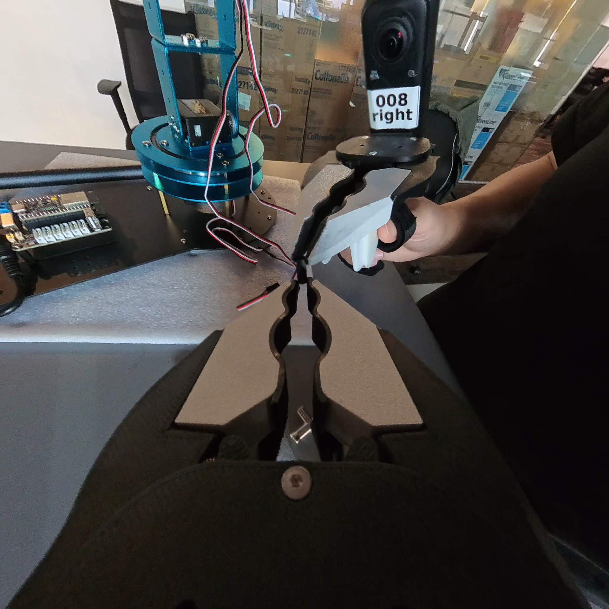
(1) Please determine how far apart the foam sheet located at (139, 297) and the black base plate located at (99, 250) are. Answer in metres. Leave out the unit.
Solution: 0.066
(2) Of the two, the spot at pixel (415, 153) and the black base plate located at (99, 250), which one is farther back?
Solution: black base plate located at (99, 250)
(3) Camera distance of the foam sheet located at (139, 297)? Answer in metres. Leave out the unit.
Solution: 0.222
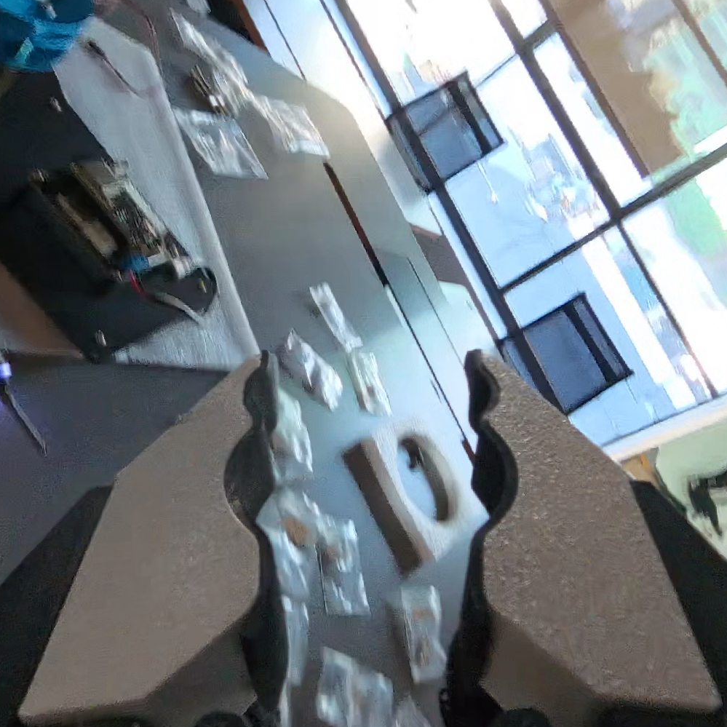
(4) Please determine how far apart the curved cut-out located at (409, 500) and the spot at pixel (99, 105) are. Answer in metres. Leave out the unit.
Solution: 0.372
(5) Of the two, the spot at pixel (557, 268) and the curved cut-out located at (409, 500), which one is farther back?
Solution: spot at pixel (557, 268)
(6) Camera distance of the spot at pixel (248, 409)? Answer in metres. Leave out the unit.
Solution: 0.111
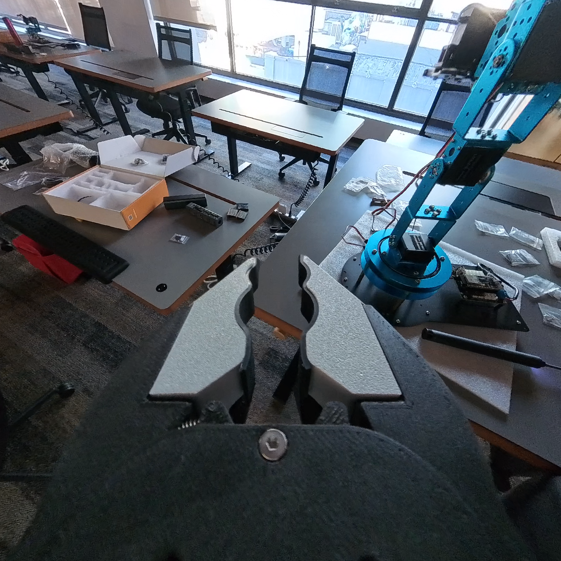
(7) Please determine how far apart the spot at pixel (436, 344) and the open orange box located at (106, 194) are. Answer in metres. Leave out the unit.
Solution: 1.200
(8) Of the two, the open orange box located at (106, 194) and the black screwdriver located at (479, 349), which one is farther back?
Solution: open orange box
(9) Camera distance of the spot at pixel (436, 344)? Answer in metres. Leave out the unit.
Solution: 0.347
